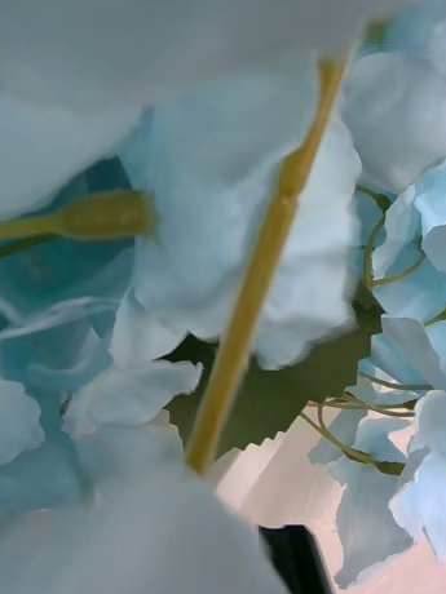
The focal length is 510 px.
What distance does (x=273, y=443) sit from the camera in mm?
233

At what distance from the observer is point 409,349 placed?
14.2cm

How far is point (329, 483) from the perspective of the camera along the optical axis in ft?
0.81

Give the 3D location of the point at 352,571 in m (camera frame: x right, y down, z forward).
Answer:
(0.037, 0.079, 0.149)

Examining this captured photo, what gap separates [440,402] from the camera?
13.3 cm

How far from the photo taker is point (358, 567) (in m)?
0.15

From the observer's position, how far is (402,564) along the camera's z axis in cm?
26.7

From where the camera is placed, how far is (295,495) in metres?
0.24

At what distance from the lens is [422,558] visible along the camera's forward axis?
27.2 cm

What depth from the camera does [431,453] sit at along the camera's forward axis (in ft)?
0.43
